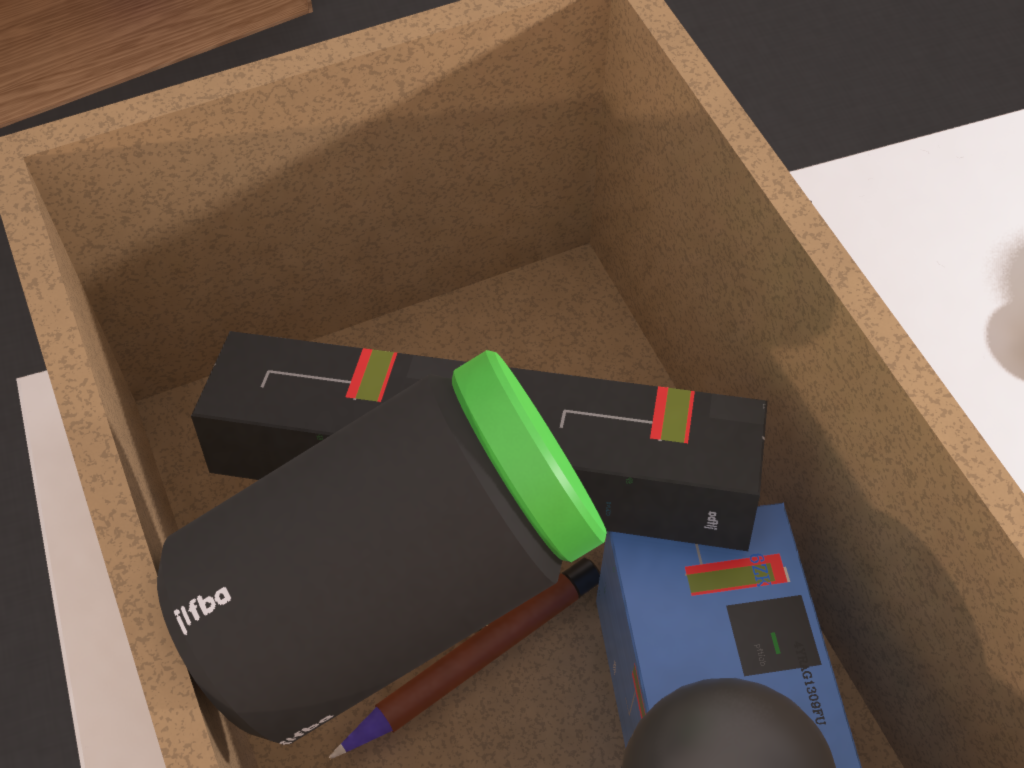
What's the camera's distance to the marker at 472,656, in cm? A rough figure will do. About 52 centimeters
For point 581,36 and the jar at 374,551, how much farther from the camera is the first, in cm? A rough figure will do. About 18 centimeters
I need to know which of point 977,562 and point 55,58 is farther from the camera. Point 55,58
Estimate the distance from the camera to point 437,724. (Unit: cm) A rough figure will do. About 52 centimeters
Find the depth of point 913,613. (Unit: cm) A rough figure will do. About 46 centimeters
For this image, determine the depth of point 649,142. (Unit: cm) A rough figure will do. About 54 centimeters
